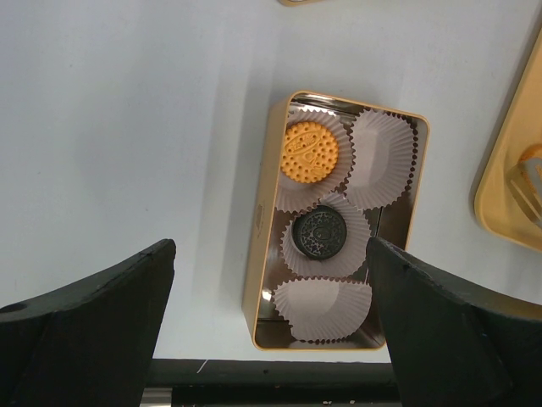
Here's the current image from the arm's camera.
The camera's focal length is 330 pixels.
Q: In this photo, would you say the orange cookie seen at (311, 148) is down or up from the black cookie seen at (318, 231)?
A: up
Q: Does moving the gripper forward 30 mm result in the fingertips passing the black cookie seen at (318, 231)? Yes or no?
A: no
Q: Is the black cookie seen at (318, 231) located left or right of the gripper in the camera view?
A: right
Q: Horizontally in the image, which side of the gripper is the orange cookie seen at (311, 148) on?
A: right
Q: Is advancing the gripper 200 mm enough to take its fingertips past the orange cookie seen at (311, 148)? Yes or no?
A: yes
